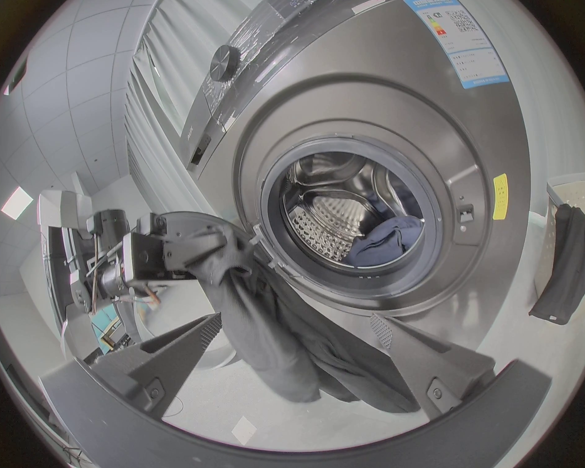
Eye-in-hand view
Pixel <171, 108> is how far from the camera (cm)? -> 92.6 centimeters
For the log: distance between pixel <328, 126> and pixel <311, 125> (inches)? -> 0.9 inches
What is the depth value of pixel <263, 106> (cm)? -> 18.6 centimeters
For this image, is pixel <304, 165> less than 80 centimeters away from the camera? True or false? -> true
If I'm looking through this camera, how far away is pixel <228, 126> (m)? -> 0.231 meters
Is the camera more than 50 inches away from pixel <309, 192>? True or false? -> false
